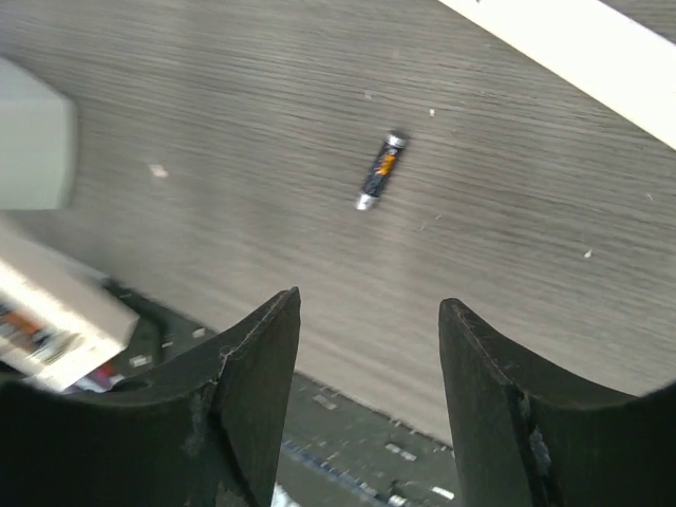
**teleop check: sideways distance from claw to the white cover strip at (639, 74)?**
0.103 m right

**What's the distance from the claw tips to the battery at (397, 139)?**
About 0.104 m

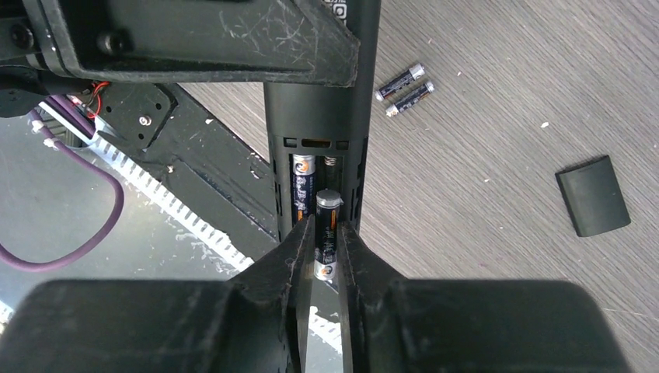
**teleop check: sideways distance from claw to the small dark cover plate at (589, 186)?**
0.215 m right

